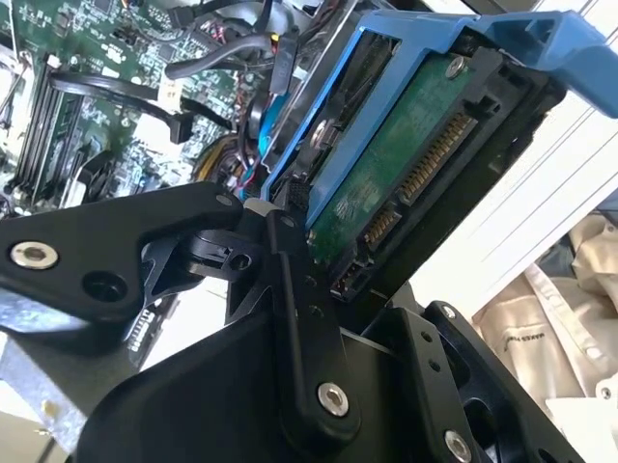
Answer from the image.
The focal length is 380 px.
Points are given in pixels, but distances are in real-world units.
distance between the point at column 111, row 378 and the point at column 451, row 119: 0.088m.
the point at column 268, row 328 vs the point at column 521, row 321 nearer: The point at column 268, row 328.
the point at column 451, row 119 camera depth: 0.090m.
distance from camera to the point at column 270, row 260: 0.097m.
larger camera distance the point at column 569, row 116 or the point at column 403, row 204: The point at column 569, row 116.
measured depth of the point at column 111, row 378: 0.063m.
estimated 3D distance, the point at column 268, row 328 to the point at column 521, row 321: 0.637m.
